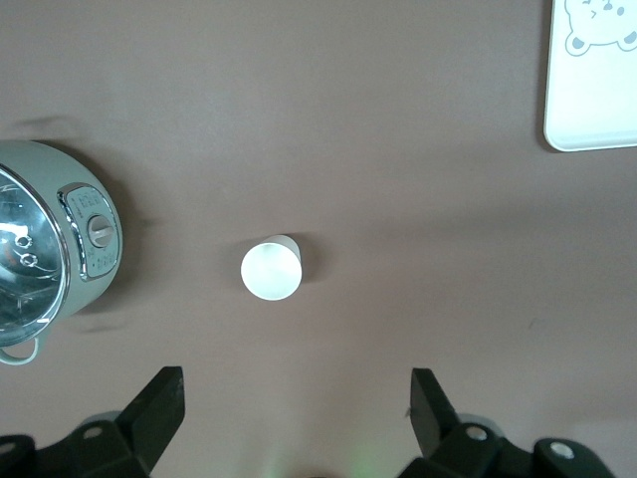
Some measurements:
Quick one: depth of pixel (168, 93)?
It's 51 cm away.

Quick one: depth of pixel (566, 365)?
It's 60 cm away.

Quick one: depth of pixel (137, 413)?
It's 12 cm away.

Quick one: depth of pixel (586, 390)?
It's 61 cm away.

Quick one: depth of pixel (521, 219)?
It's 54 cm away.

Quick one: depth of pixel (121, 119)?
It's 52 cm away.

